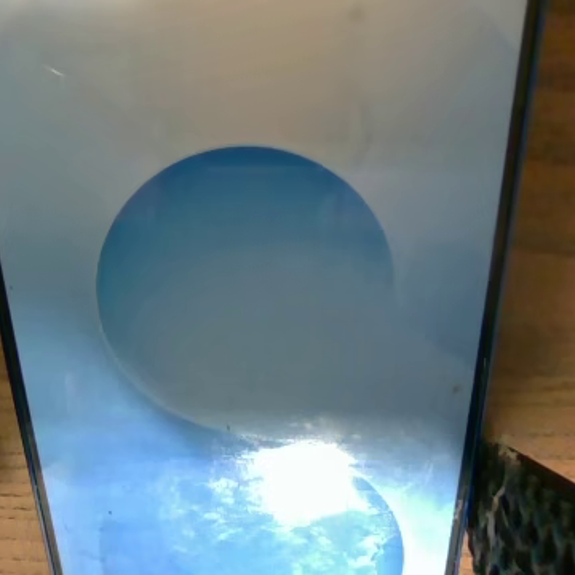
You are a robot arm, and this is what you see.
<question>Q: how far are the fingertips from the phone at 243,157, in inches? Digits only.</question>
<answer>2.2</answer>
